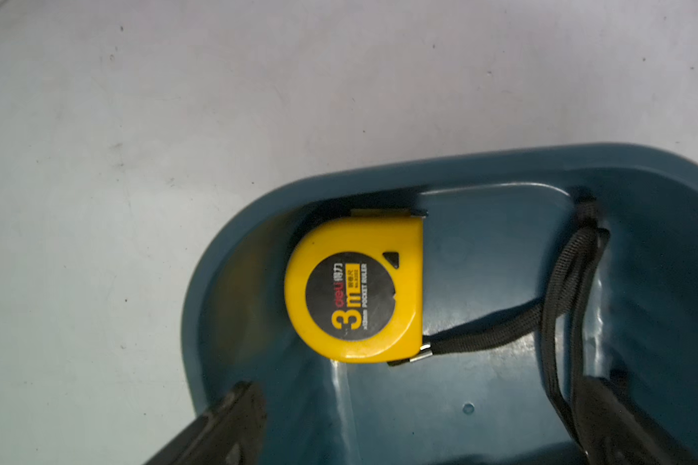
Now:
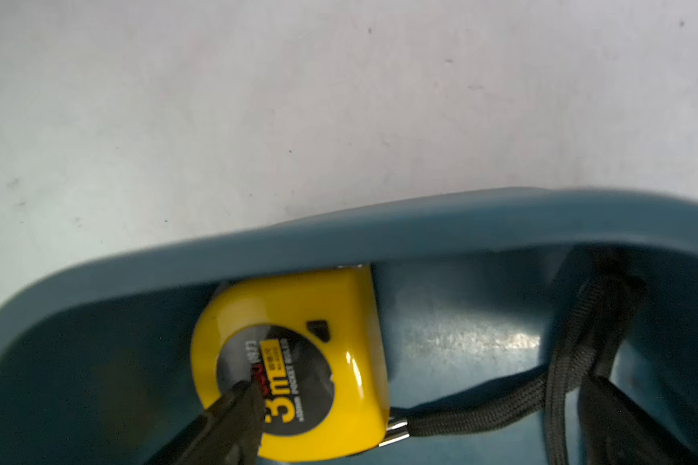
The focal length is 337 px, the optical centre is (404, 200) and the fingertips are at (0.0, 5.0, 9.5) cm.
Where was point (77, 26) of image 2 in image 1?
[195, 23]
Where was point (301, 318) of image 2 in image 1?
[379, 249]
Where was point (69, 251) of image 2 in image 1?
[159, 206]
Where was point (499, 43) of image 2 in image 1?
[525, 63]
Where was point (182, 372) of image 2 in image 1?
[277, 285]
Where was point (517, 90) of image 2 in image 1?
[535, 96]
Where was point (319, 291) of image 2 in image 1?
[396, 230]
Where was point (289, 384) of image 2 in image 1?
[361, 299]
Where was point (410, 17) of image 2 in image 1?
[463, 39]
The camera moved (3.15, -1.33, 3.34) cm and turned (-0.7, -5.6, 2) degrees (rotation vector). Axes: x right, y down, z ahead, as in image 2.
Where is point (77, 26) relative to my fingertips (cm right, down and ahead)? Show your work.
In image 1: (195, 23)
Lens distortion: small
With the camera's turn undone = (195, 23) rotated by (0.7, 5.6, -2) degrees = (231, 34)
Parallax in x = 231 − 77 = 154 px
Pixels from centre = 231 − 404 = -173 px
Depth = (focal length × move right − pixels from centre × move ahead) / parallax = (337 × 3.15 − (-173) × 3.34) / 154 = (1061.55 − (-577.82)) / 154 = 1639.37 / 154 = 10.6 cm
Right of the camera ≈ -10.4 cm
Down from the camera ≈ -5.1 cm
From the fingertips = (right, down, depth) − fingertips = (-10.4, -5.1, 10.6) − (0.0, 5.0, 9.5) = (-10.4, -10.1, 1.1) cm
Would the fingertips close on that exact spot? no
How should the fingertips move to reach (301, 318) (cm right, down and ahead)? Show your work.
In image 1: (379, 249)
Lens distortion: small
With the camera's turn undone = (379, 249) rotated by (0.7, 5.6, -2) degrees = (414, 245)
Parallax in x = 414 − 301 = 113 px
Pixels from centre = 414 − 404 = 10 px
Depth = (focal length × move right − pixels from centre × move ahead) / parallax = (337 × 3.15 − 10 × 3.34) / 113 = (1061.55 − 33.4) / 113 = 1028.15 / 113 = 9.1 cm
Right of the camera ≈ -2.8 cm
Down from the camera ≈ 3.0 cm
From the fingertips = (right, down, depth) − fingertips = (-2.8, 3.0, 9.1) − (0.0, 5.0, 9.5) = (-2.8, -2.0, -0.4) cm
Would the fingertips close on that exact spot? no
